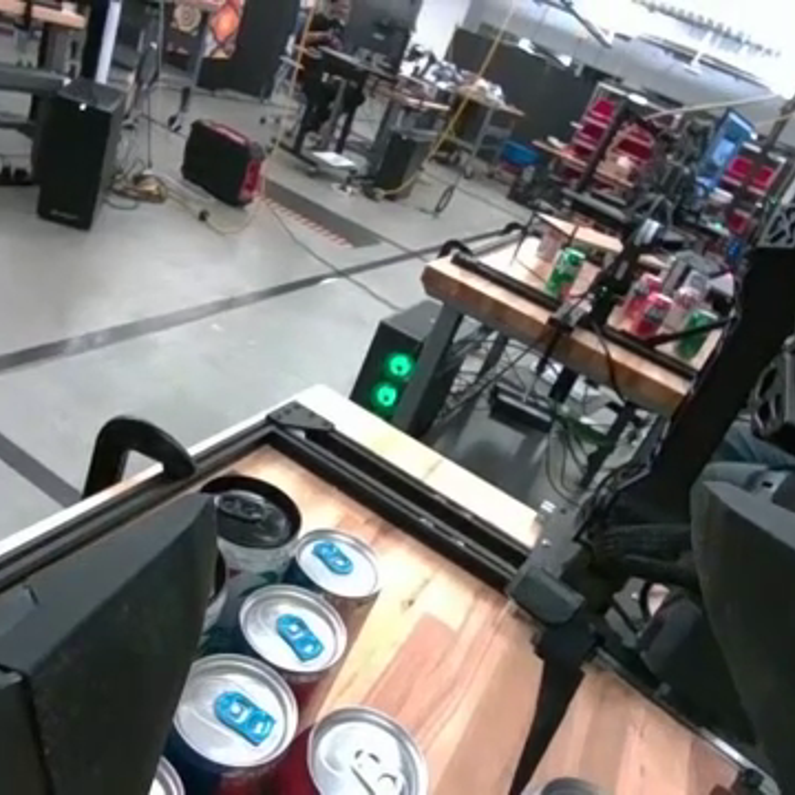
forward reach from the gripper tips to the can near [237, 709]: 133 mm.
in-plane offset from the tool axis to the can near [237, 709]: Left 65 mm, then down 161 mm.
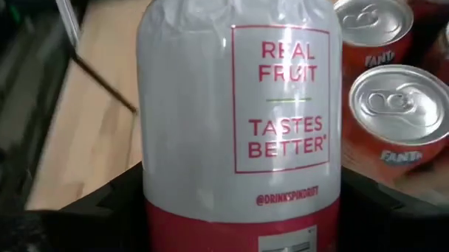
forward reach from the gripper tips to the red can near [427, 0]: 82 mm.
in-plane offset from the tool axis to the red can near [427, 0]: Right 130 mm, then up 76 mm.
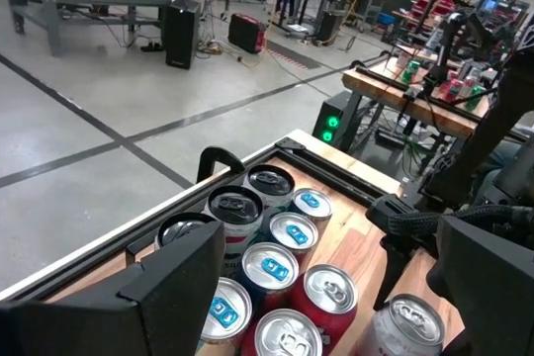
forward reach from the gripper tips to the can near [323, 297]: 142 mm.
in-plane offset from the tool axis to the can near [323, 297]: Right 17 mm, then down 145 mm.
